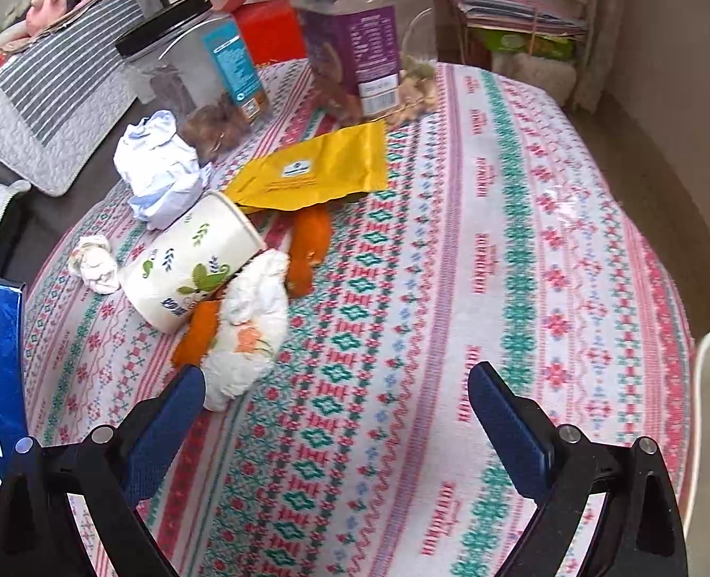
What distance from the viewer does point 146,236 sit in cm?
24.2

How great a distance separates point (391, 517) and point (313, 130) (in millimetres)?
298

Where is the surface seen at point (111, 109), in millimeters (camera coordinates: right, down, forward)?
(-585, -429, 528)

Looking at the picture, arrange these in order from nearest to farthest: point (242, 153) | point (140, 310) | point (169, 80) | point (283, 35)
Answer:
point (140, 310) < point (169, 80) < point (242, 153) < point (283, 35)

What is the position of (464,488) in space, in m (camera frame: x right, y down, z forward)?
(0.053, 0.095, 0.127)

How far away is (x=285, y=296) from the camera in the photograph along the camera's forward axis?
6.90 inches

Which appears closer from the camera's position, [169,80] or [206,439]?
[206,439]

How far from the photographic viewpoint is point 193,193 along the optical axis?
0.23 metres

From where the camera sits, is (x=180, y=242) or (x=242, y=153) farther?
(x=242, y=153)

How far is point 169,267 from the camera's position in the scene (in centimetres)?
15.4

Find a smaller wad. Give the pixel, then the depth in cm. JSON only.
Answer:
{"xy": [96, 260], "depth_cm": 19.8}

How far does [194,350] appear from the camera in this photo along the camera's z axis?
0.16 metres

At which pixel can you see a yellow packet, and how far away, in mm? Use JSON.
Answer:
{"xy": [317, 170], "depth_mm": 207}

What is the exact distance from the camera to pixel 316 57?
0.725 feet

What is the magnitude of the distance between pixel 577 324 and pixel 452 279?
0.08m

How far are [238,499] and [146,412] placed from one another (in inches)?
3.98

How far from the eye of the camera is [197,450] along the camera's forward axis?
15.3 cm

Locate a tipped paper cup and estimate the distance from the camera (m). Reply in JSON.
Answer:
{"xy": [191, 260], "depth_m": 0.156}

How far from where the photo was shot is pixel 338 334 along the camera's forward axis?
0.18m

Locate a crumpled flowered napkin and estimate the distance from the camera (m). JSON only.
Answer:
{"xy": [249, 333], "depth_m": 0.156}

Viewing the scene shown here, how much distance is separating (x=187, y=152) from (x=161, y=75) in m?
0.07
